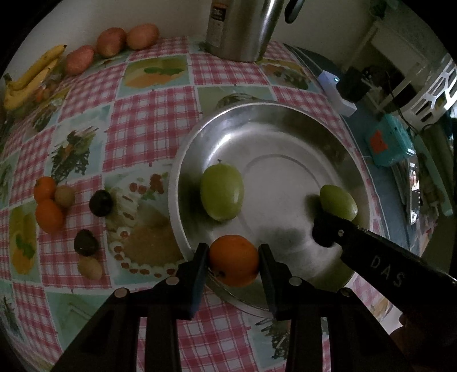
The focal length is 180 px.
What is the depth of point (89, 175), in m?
0.155
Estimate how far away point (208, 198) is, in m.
0.144
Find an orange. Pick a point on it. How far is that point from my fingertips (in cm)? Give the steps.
Where the fingertips would meet: pixel (231, 247), depth ≈ 13.1 cm
Orange: pixel (234, 257), depth ≈ 10.2 cm
Ahead = object depth − fingertip depth = 10.2 − 13.1 = -2.9 cm
Right of the fingertips ≈ 0.2 cm
Down from the fingertips ≈ -0.1 cm
Distance = √(ahead² + right² + down²) = √((-2.9)² + 0.2² + (-0.1)²) = 2.9 cm
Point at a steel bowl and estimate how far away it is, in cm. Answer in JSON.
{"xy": [286, 155], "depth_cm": 20.5}
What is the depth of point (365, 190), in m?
0.180
